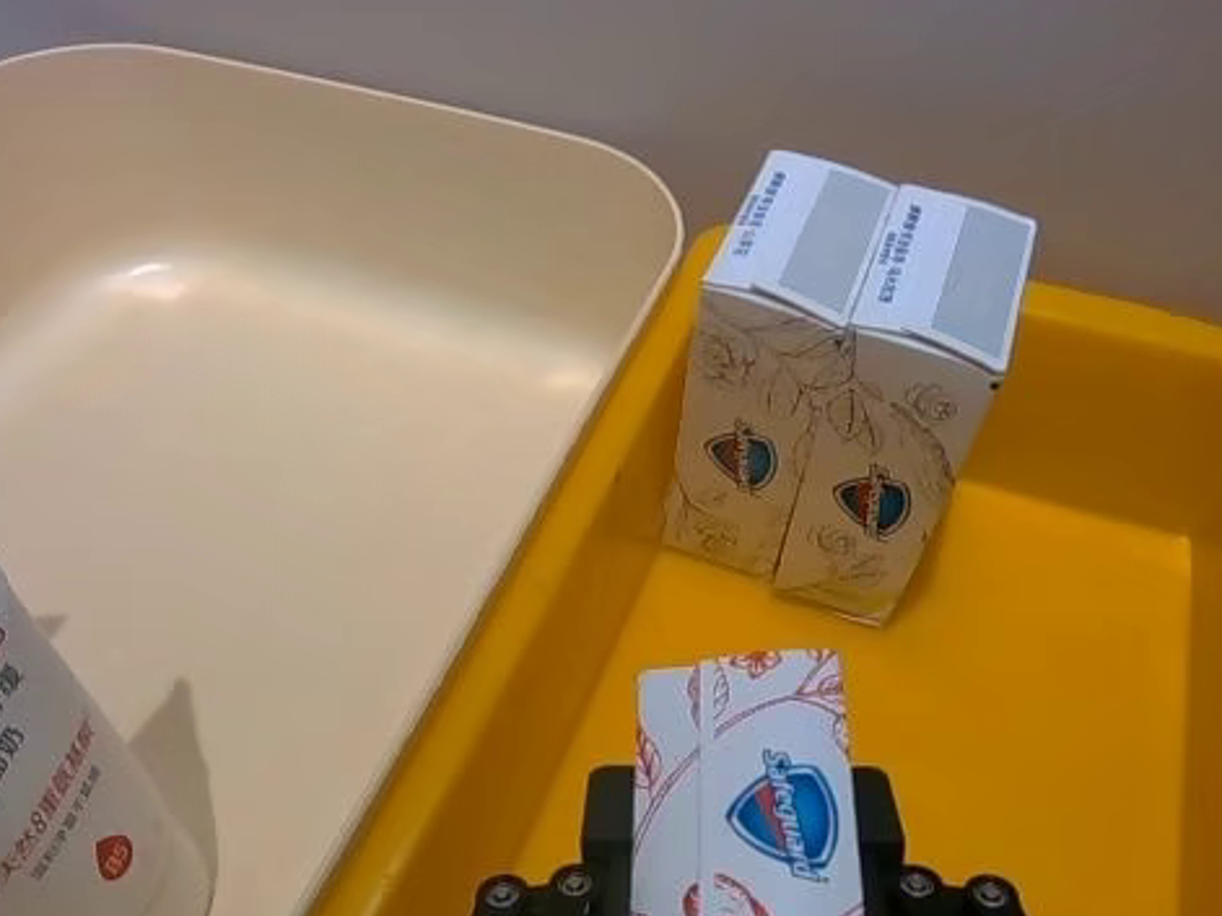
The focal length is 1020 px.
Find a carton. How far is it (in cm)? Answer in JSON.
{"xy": [935, 320], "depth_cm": 22.1}
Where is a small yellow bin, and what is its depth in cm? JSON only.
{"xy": [1114, 712], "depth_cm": 28.5}
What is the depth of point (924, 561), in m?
0.313
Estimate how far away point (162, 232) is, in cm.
38.0
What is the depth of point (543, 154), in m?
0.317
